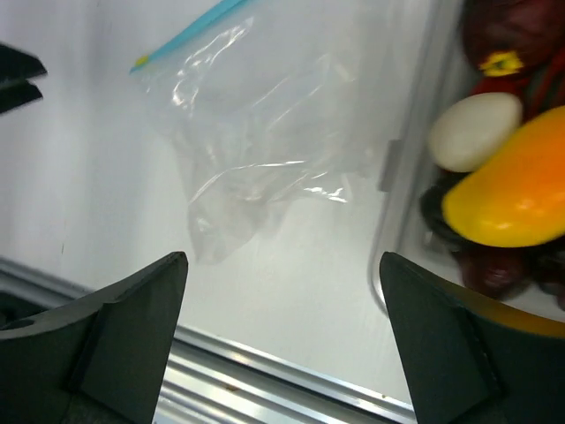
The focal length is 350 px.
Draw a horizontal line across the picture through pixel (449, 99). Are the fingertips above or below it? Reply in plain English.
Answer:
In the picture, the fingertips are below pixel (449, 99).
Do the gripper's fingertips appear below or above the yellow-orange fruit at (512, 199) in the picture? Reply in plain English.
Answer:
The gripper's fingertips appear below the yellow-orange fruit at (512, 199) in the picture.
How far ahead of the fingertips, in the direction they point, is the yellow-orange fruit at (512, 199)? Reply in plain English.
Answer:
In the pointing direction, the distance still to close between the jaws and the yellow-orange fruit at (512, 199) is 5.3 cm.
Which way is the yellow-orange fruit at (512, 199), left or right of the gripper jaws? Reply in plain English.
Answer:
In the photo, the yellow-orange fruit at (512, 199) is found to the right of the gripper.
